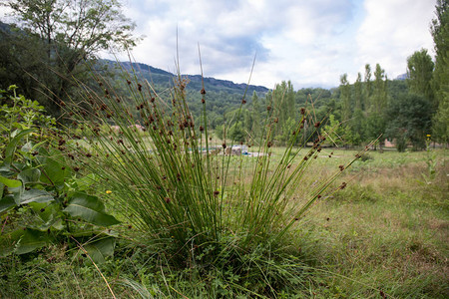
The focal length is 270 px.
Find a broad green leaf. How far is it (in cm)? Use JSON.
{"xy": [89, 209], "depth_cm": 101.9}
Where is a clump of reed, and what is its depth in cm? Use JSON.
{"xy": [194, 171], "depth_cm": 108.1}
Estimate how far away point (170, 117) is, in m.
1.23
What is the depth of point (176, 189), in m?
1.02
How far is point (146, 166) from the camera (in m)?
1.05
